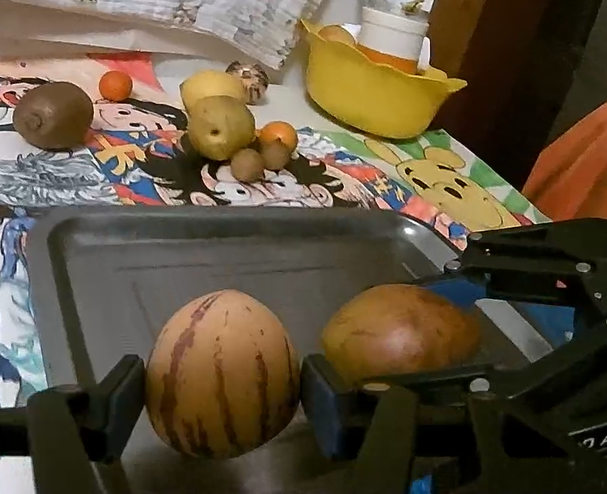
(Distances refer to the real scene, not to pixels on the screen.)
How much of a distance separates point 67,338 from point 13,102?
0.974ft

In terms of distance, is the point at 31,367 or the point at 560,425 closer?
the point at 560,425

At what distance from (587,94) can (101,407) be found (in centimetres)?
85.8

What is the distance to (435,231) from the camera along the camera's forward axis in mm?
402

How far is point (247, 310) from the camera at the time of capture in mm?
151

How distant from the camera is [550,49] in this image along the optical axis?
0.74 meters

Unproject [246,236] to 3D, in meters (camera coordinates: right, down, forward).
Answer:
(-0.037, -0.007, 0.326)

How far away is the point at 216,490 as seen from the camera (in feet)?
0.57

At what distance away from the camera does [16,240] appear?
235 mm

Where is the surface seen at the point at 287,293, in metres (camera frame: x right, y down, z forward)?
(-0.009, 0.027, 0.295)

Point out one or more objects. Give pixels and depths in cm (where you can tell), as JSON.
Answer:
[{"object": "striped nut", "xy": [249, 78]}, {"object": "striped yellow melon", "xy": [222, 373], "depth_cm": 13.7}, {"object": "yellow bowl", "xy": [372, 99], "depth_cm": 56.0}, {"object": "yellow fruit", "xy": [210, 88]}, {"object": "metal tray", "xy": [217, 250], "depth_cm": 30.5}, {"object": "kiwi", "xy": [53, 115], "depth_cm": 31.1}]

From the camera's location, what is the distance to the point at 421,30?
552 mm

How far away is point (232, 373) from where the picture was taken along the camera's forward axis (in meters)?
0.14

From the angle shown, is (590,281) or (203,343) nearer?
(203,343)

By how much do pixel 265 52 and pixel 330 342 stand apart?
0.49m

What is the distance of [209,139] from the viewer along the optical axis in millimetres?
376

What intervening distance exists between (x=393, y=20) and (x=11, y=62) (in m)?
0.42

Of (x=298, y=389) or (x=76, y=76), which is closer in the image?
(x=298, y=389)
